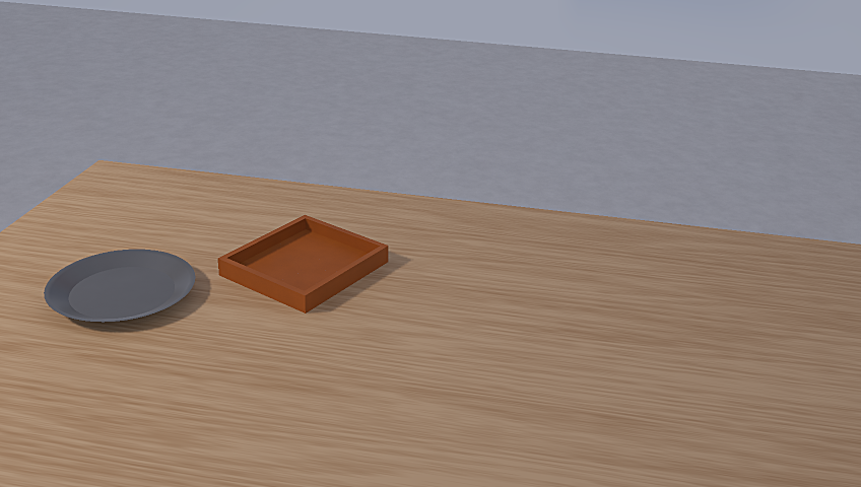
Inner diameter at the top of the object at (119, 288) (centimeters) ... 13.2 centimetres
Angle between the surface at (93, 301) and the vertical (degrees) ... 90°
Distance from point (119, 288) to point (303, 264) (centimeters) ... 18.0 centimetres
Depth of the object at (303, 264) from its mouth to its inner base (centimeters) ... 1.4 centimetres
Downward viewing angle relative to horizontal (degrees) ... 28°
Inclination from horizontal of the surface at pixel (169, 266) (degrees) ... 29°
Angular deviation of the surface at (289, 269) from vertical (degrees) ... 90°
